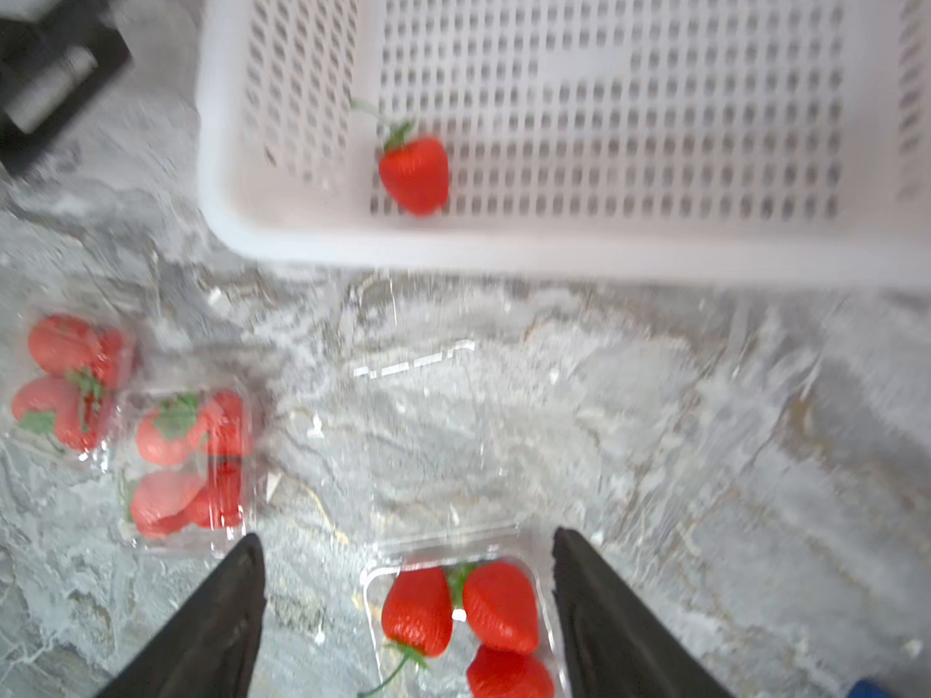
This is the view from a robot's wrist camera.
The real width of the red strawberry @ (498,592) is roughly 38mm.
The direct distance between the container @ (514,543) and the white perforated basket @ (690,112) works out to 255mm.
From the viewpoint of this photo, the container @ (514,543) is 248mm away.
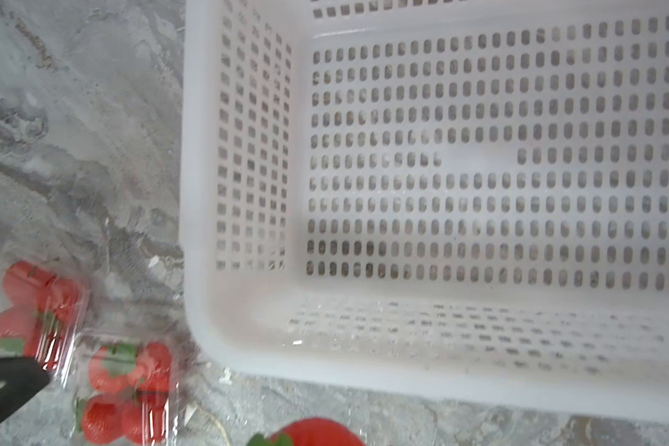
The direct distance between the white perforated basket @ (516,159) and the red strawberry @ (99,422) works out to 385mm.
From the viewpoint of this photo, the red strawberry @ (99,422) is 301mm away.
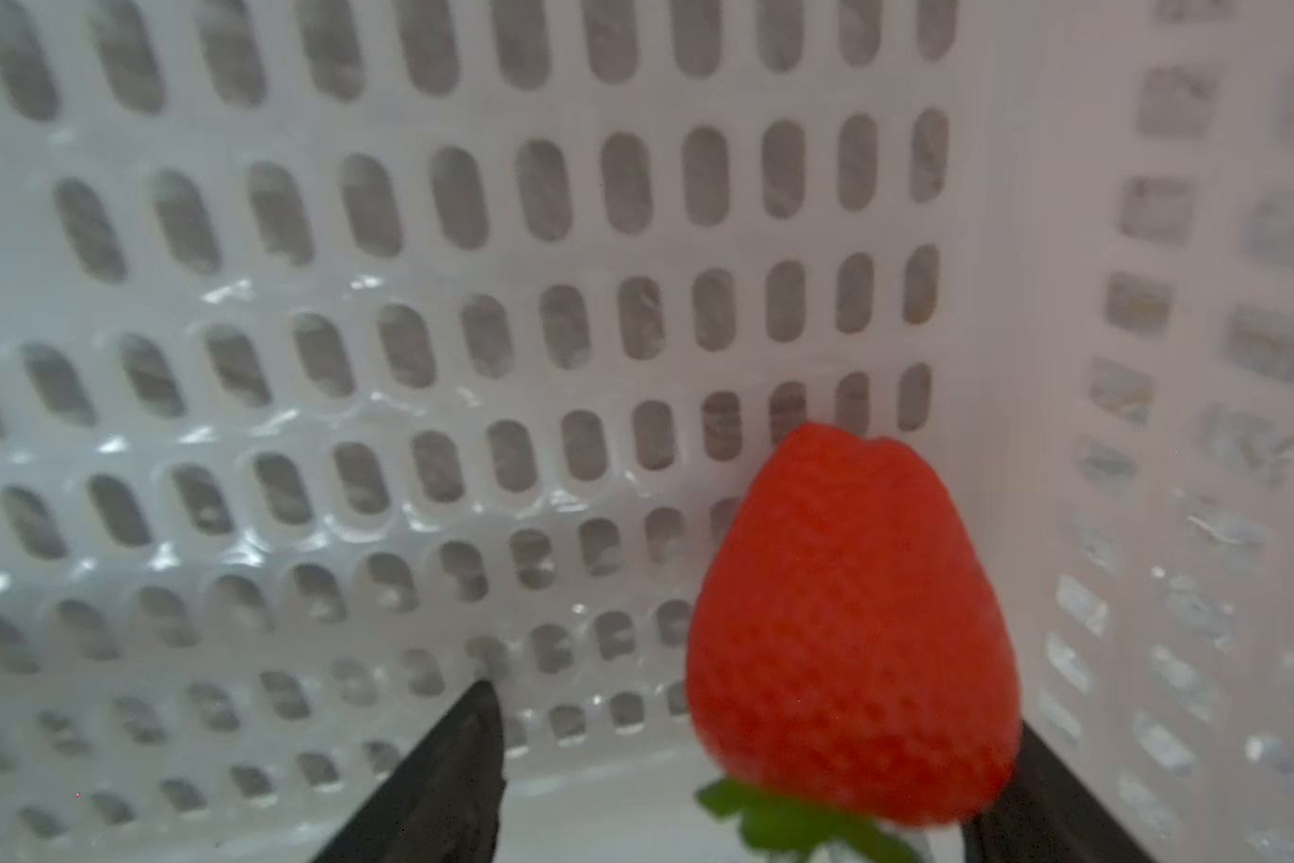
The direct distance between the red strawberry @ (854,684) and the white perforated basket @ (445,158) works out to 73mm.
From the viewpoint of this photo, the red strawberry is 68mm away.
